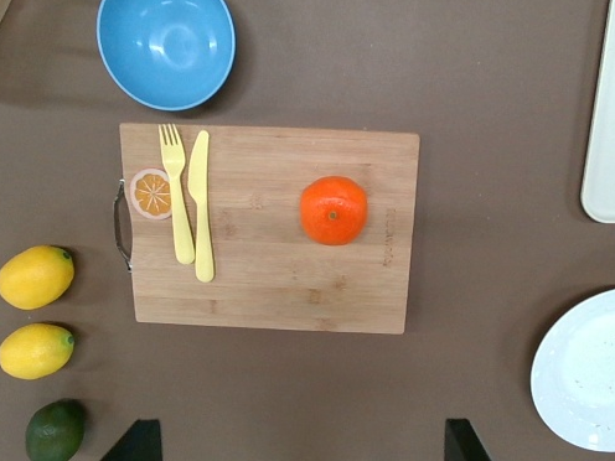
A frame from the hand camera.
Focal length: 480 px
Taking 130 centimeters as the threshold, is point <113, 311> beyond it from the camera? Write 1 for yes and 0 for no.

0

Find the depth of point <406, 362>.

approx. 59.3 centimeters

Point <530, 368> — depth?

approx. 58.4 centimeters

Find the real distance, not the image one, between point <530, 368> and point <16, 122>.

approx. 67.4 centimeters

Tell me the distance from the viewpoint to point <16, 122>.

approx. 55.7 centimeters

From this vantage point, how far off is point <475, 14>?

approx. 49.7 centimeters

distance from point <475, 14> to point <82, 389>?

approx. 65.2 centimeters

